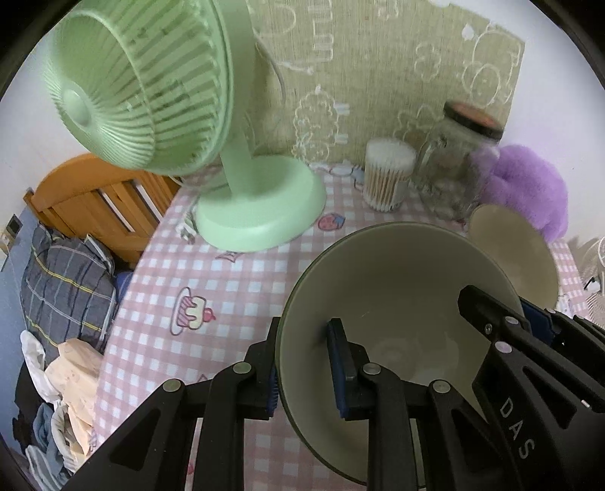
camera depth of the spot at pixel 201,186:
0.325 m
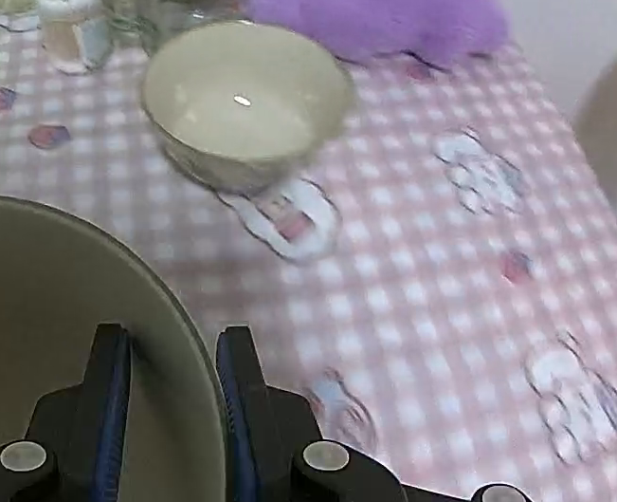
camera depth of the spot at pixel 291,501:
0.078 m
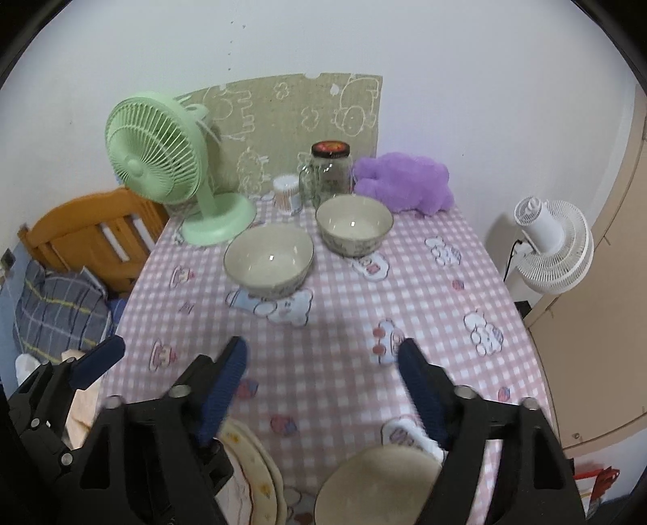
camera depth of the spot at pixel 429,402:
0.069 m
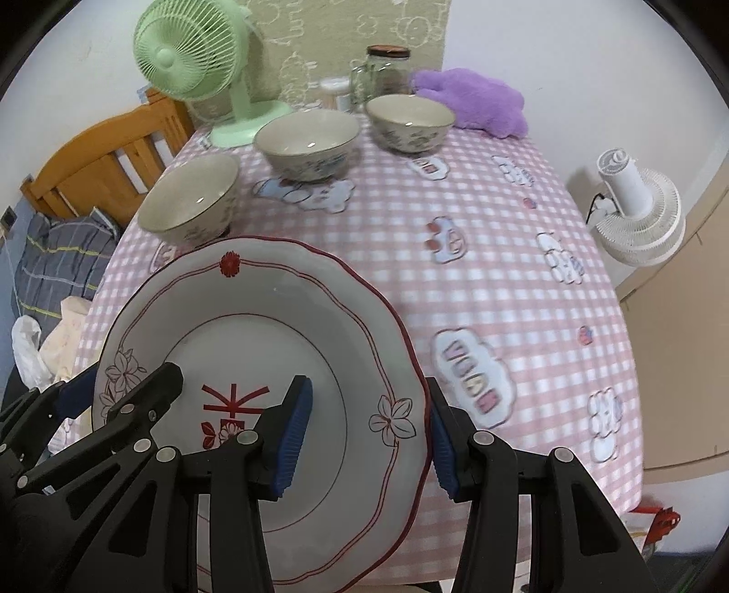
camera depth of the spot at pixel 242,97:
0.353 m
